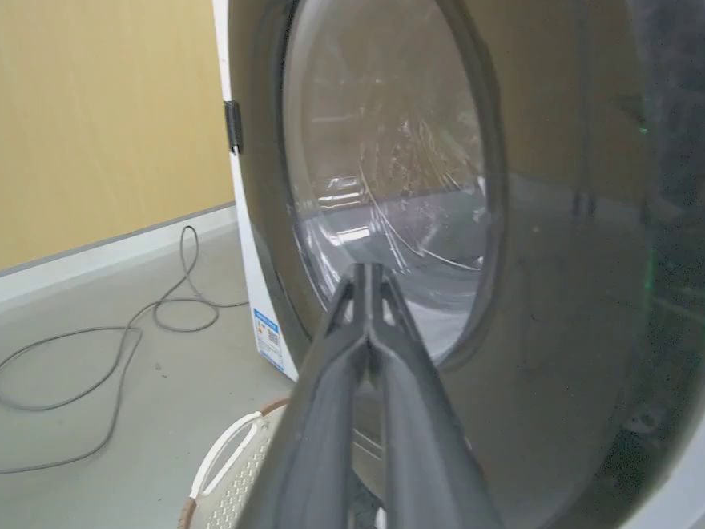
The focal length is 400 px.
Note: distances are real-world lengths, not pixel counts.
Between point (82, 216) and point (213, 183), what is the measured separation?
347mm

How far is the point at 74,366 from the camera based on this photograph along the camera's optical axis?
2.518ft

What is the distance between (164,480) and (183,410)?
123 millimetres

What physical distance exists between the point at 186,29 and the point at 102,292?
676 mm

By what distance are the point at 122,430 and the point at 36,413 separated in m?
0.16

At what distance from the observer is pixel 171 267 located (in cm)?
106.8

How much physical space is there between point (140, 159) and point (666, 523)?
1160 mm

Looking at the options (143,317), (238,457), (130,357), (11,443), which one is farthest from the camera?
(143,317)

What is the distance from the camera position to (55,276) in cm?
97.5

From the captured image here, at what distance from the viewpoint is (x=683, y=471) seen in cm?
29.1

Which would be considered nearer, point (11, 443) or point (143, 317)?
point (11, 443)

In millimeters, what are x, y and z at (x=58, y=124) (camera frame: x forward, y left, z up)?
(844, 643, 306)

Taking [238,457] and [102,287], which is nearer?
[238,457]

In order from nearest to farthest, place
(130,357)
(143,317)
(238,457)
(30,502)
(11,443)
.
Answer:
(238,457)
(30,502)
(11,443)
(130,357)
(143,317)

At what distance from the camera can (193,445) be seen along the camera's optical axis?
637mm

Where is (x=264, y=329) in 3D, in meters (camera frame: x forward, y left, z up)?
(0.696, 0.153, -0.113)

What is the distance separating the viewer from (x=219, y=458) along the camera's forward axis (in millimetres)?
450

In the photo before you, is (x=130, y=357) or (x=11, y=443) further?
(x=130, y=357)

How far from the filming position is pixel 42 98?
0.81 metres

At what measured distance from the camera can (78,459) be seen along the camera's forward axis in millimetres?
610

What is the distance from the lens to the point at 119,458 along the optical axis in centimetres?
61.3

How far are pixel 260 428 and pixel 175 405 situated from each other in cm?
27.3

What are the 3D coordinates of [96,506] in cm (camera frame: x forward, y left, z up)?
(55.2, 35.9, -34.0)
